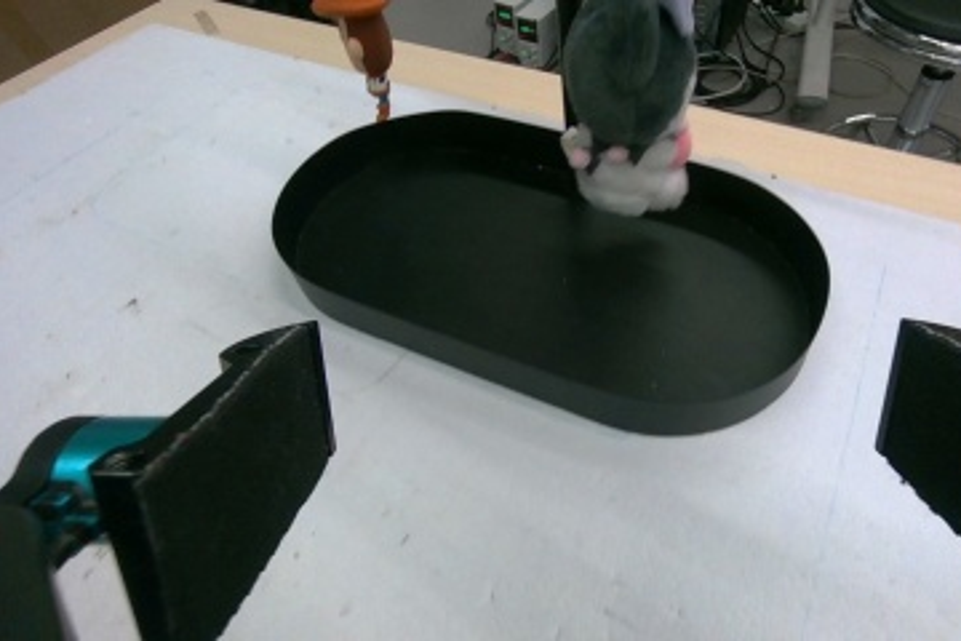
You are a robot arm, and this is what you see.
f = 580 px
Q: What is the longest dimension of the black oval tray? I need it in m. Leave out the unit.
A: 0.294
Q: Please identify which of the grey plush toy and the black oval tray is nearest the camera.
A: grey plush toy
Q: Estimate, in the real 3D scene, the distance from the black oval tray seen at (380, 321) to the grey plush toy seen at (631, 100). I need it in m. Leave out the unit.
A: 0.153
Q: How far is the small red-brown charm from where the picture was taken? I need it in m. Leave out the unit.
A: 0.279
